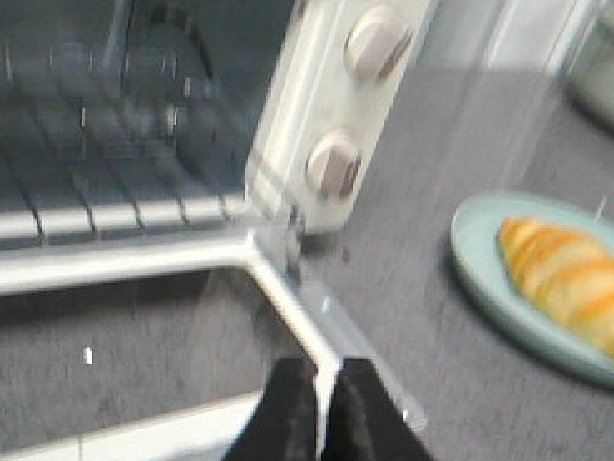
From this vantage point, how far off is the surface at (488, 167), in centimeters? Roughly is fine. 74cm.
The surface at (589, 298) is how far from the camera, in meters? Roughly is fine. 0.53m.
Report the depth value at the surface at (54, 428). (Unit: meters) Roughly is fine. 0.36m.
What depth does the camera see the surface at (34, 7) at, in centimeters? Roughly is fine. 54cm.
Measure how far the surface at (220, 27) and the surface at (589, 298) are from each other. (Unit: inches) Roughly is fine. 11in.
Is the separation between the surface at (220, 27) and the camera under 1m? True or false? True.
